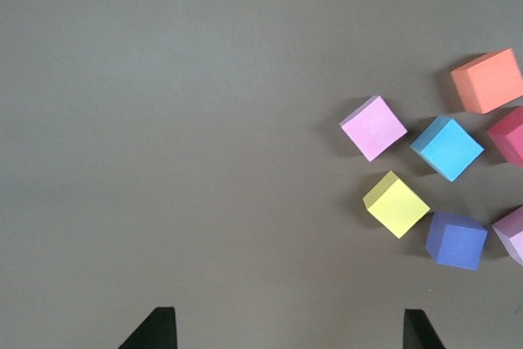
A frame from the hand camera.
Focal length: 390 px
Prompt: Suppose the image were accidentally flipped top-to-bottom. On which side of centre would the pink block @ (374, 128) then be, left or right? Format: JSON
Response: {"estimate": "right"}

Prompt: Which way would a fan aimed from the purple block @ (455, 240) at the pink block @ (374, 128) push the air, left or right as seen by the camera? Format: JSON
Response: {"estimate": "left"}

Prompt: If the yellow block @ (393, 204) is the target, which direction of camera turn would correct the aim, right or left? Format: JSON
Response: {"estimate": "right"}

